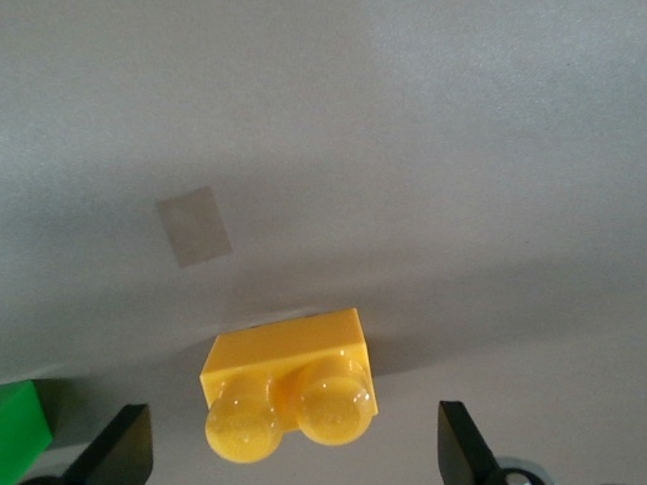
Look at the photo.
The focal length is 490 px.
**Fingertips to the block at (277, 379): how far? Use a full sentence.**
The separation between the fingertips and the block at (277, 379) measures 2.6 cm.

